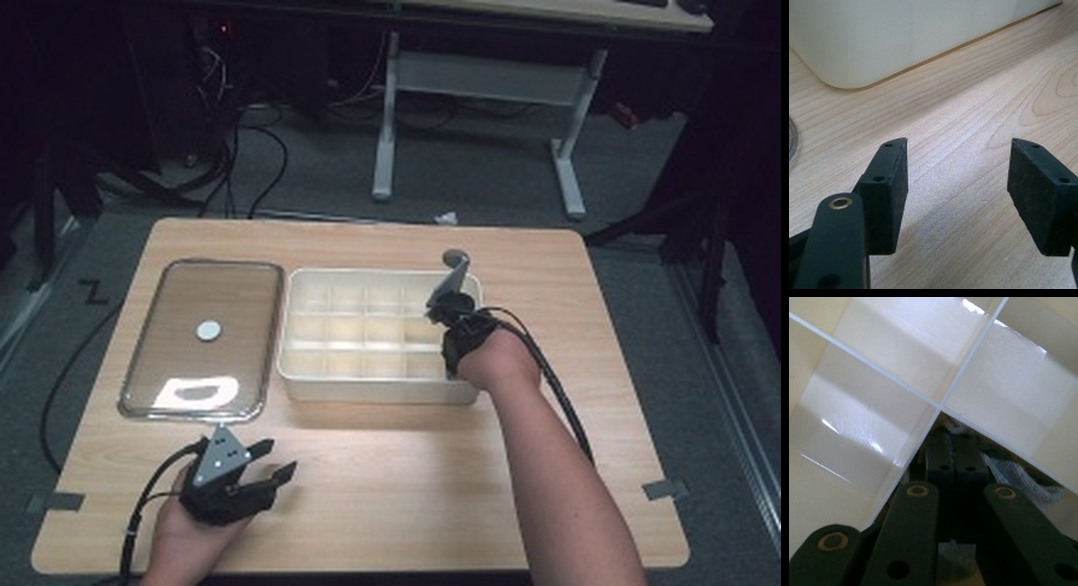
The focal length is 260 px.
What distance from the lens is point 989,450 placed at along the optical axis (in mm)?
97

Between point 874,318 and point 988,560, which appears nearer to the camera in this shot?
point 988,560

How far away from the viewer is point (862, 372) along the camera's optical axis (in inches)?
4.79

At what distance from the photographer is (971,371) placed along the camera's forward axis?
0.123 metres

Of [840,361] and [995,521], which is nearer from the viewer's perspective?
[995,521]

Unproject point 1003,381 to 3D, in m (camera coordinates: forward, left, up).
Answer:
(0.124, -0.033, 0.028)

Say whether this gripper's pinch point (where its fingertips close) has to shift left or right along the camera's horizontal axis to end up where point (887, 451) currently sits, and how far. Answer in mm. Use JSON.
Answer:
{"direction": "left", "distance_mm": 28}

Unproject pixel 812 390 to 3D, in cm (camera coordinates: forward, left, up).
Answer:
(12.3, 5.8, 2.5)

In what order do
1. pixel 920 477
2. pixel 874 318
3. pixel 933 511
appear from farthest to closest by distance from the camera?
pixel 874 318, pixel 920 477, pixel 933 511

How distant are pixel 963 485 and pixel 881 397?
67 millimetres

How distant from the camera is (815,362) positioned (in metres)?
0.119

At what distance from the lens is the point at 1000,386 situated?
0.125 metres

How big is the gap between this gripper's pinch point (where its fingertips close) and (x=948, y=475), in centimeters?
3.6

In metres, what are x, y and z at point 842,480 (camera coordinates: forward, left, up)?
(0.132, 0.046, -0.020)

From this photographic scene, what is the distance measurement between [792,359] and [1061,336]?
4.59 inches

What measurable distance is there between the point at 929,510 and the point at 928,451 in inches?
1.13

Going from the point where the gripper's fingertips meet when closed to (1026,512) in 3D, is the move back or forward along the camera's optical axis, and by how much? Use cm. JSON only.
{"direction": "back", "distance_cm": 5.1}

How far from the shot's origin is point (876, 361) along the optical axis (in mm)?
121

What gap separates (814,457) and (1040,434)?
113 millimetres

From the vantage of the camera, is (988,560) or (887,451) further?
(887,451)

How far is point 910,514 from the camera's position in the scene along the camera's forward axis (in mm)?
61

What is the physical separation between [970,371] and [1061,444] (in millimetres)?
52

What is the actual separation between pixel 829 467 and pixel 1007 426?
0.299 ft

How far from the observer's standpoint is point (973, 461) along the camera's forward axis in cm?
8.2

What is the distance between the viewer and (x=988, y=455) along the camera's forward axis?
0.318 ft

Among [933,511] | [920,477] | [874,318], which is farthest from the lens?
[874,318]

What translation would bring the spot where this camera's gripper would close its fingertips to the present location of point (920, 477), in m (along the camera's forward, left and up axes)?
(-0.027, 0.009, -0.005)
